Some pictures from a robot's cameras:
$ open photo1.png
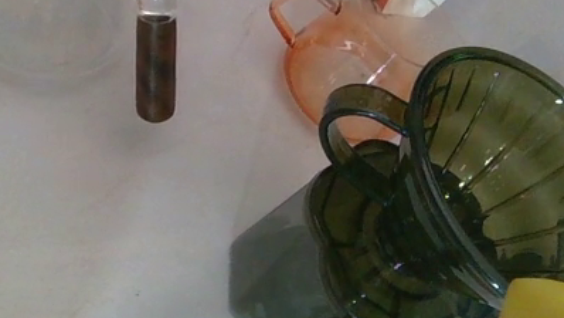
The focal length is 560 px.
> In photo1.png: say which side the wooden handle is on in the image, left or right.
left
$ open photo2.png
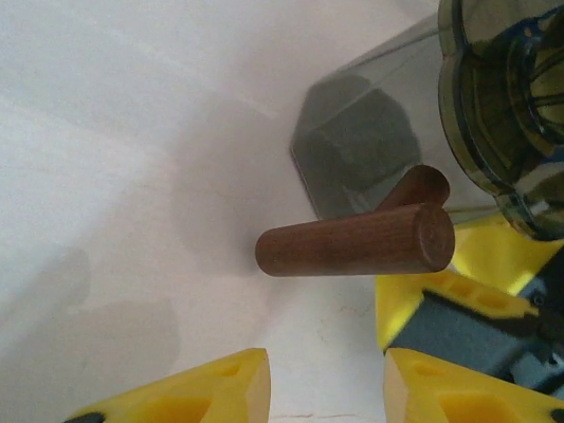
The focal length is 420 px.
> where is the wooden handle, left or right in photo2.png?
right
